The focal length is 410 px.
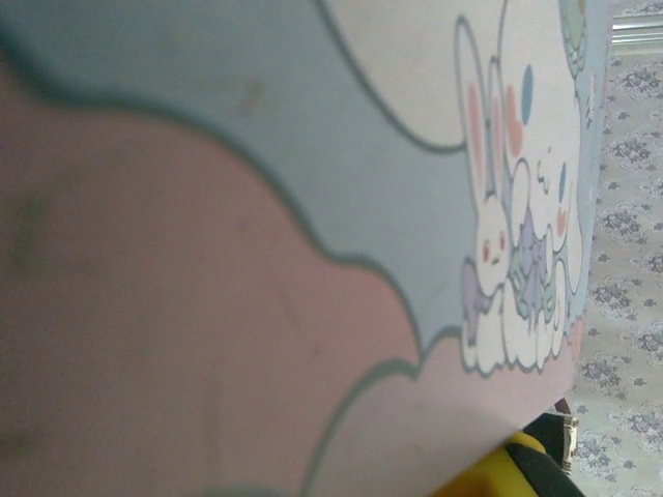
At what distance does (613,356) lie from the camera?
0.594 metres

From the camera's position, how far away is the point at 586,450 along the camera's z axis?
23.11 inches

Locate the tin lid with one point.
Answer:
(311,207)

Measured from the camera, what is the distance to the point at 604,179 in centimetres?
63.8

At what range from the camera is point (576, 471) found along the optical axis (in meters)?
0.587

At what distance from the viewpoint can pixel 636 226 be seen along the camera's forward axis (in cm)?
61.1

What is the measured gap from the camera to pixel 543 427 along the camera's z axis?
0.582 feet

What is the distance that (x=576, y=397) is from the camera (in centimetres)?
60.3

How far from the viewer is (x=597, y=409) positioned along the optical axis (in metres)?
0.591

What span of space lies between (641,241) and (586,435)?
0.300 metres

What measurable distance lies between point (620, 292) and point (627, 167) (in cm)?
19.7

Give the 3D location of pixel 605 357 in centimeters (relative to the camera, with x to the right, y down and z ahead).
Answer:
(40.0, 16.2, 59.8)

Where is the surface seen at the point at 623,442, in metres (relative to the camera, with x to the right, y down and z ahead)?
(0.409, 0.276, 0.573)
